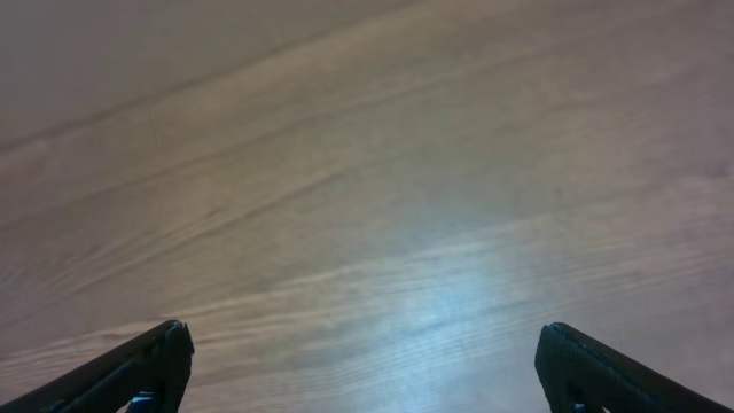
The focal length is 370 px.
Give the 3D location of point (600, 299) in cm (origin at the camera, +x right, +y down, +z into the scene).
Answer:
(20.0, 8.1, 31.2)

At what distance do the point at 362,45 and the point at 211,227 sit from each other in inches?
12.89

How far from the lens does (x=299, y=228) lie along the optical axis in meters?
0.424

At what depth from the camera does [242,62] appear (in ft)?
1.917

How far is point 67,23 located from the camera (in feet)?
1.606

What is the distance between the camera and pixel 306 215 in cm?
43.0

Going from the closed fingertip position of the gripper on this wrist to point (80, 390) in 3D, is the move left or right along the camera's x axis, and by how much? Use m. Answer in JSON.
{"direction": "left", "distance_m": 0.046}

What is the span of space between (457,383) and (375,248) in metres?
0.146

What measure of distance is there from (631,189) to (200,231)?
47.2cm

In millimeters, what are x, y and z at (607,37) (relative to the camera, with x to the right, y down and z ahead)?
(284, -195, 430)

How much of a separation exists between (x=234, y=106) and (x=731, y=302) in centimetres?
58.9

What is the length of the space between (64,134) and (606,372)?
0.813 meters

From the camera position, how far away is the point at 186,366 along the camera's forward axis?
94mm

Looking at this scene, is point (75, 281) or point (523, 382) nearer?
point (523, 382)

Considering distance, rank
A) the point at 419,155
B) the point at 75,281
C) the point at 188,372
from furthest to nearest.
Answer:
1. the point at 75,281
2. the point at 419,155
3. the point at 188,372

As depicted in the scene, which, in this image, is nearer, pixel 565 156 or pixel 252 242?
pixel 565 156

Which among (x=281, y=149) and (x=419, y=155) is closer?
(x=419, y=155)

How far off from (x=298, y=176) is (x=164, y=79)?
12.53 inches

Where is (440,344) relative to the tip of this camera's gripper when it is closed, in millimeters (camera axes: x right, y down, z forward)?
(69, 90, 236)

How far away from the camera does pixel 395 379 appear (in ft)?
1.076

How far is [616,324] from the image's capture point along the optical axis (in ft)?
0.990

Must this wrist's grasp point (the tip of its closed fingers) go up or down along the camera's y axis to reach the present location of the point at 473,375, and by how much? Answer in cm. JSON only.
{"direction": "down", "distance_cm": 11.0}

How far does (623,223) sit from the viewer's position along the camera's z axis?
0.335m

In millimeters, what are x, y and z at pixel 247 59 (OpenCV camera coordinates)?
(-183, -229, 582)

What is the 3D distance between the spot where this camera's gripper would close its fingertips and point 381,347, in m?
0.267

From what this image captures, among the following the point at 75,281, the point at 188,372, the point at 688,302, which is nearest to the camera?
the point at 188,372

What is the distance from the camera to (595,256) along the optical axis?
32.9cm
